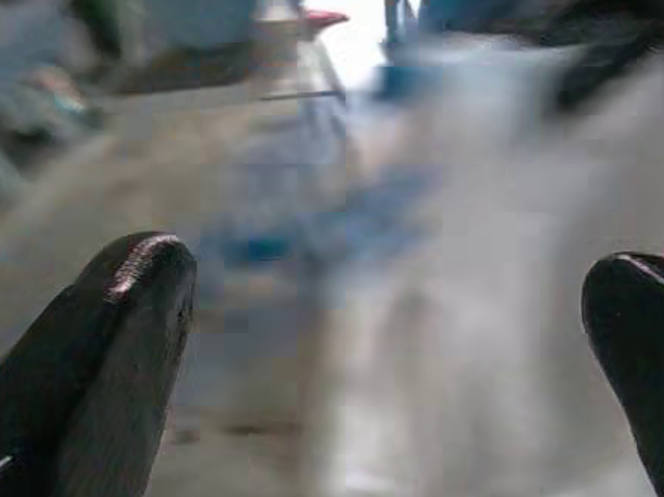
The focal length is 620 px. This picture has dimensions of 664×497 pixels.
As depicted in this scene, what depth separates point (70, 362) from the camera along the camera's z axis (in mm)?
66

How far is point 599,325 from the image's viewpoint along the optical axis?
9.7 centimetres

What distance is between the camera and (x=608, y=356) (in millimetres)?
95

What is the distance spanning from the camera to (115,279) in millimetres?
81

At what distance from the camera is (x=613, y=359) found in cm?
9.4

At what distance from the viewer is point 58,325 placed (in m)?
0.072

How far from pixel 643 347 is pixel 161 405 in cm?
6.9

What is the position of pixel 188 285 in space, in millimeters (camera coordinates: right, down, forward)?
(-23, 6, 98)

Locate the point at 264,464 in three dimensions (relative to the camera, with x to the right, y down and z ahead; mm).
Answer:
(-105, 337, 972)

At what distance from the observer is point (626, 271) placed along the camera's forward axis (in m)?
0.091

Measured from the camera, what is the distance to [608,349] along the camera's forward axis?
0.095 m

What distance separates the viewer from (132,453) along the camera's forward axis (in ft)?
0.255

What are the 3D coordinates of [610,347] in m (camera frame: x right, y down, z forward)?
(0.043, 0.015, 0.095)
